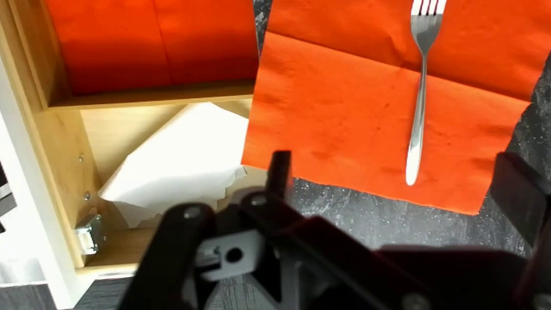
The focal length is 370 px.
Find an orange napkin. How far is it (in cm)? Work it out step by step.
Position in the image: (332, 113)
Endpoints: (268, 29), (533, 84)
Span in the image = sqrt((533 - 268)**2 + (84 - 29)**2) = 271 px
Physical span ~ 23.8 cm
Depth = focal length * physical span / span in the image = 370 * 23.8 / 271 = 32.5 cm
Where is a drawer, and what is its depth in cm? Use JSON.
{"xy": [85, 130], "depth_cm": 49.8}
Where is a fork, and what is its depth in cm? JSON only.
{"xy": [429, 5], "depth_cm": 30.3}
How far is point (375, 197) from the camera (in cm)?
37.0
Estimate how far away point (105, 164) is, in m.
0.516
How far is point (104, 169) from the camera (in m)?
0.519
